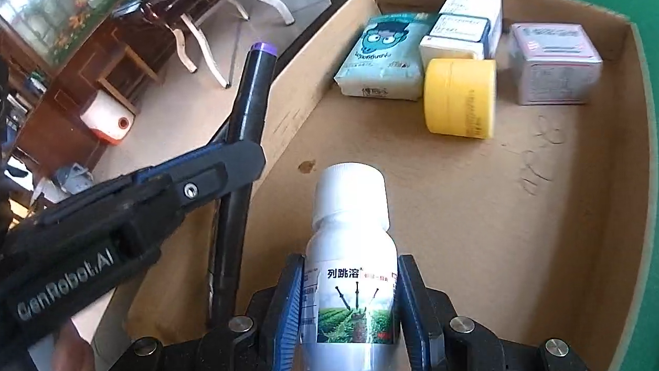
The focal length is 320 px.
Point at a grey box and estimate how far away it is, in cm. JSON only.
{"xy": [554, 62], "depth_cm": 12.2}
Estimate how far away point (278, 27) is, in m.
1.788
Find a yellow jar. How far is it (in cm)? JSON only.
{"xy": [459, 99], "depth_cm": 12.7}
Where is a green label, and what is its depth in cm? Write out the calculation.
Location: (349, 268)
Edges: (302, 301), (393, 302)
Span in pixels = √((393 - 302)² + (302 - 301)²) = 91 px
Real span ≈ 2.8 cm
Distance = focal length × real span / span in pixels = 320 × 2.8 / 91 = 9.8 cm
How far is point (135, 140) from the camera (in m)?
1.849
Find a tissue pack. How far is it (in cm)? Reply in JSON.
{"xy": [386, 57], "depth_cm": 17.3}
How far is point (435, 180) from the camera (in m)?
0.151
